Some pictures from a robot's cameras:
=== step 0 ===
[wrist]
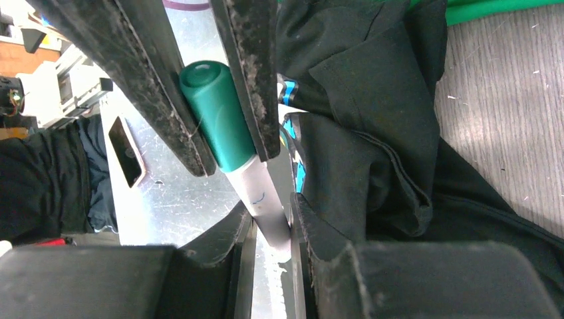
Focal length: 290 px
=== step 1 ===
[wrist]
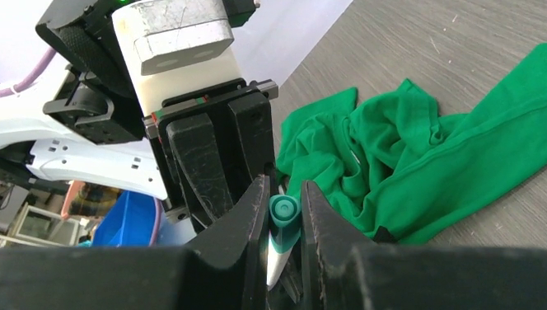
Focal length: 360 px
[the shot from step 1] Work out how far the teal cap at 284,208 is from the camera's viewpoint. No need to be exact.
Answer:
about 12 centimetres
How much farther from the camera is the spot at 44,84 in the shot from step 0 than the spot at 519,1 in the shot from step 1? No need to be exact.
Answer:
38 centimetres
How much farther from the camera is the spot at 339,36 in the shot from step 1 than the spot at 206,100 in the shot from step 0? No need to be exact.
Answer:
55 centimetres
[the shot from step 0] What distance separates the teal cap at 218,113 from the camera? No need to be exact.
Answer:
about 7 centimetres
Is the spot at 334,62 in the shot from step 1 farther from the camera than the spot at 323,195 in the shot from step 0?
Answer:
yes
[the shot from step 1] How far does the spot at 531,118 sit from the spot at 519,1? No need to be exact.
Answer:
about 16 centimetres
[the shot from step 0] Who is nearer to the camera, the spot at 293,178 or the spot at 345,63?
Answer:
the spot at 345,63
